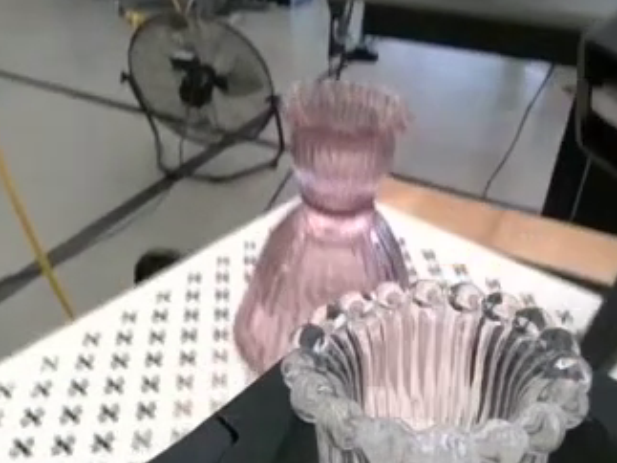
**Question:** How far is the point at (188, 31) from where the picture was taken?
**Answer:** 222.5cm

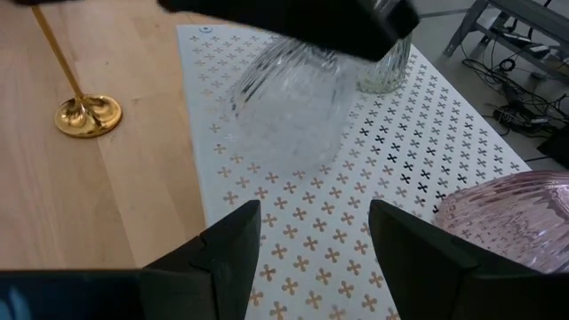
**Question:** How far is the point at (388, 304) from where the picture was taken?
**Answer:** 13.6cm

